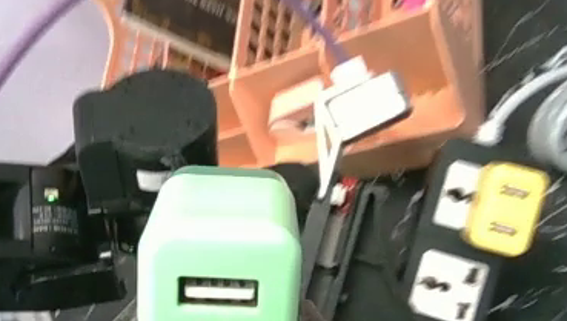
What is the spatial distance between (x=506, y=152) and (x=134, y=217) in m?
0.20

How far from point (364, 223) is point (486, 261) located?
6.4 centimetres

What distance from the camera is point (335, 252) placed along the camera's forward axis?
33.9cm

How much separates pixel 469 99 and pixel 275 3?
21.3 centimetres

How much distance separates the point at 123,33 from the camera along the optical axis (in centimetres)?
65.7

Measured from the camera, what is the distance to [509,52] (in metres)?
0.50

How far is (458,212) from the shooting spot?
34.1 cm

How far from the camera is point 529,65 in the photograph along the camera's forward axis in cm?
48.3

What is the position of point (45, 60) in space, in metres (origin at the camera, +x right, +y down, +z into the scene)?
(-0.270, -0.111, 0.757)

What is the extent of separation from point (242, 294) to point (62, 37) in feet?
2.32

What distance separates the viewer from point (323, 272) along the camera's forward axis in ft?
1.11

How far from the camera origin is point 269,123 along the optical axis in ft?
1.76

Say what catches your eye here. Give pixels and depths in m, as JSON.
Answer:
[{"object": "green plug", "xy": [217, 303], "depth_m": 0.106}, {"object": "strip", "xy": [455, 264], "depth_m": 0.336}]

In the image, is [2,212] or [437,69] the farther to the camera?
[437,69]

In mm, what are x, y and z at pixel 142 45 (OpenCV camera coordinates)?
(-140, -112, 669)

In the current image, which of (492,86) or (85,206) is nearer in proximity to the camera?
(85,206)

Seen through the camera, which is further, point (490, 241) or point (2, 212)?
point (2, 212)

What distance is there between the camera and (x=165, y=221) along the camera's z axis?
0.11 meters
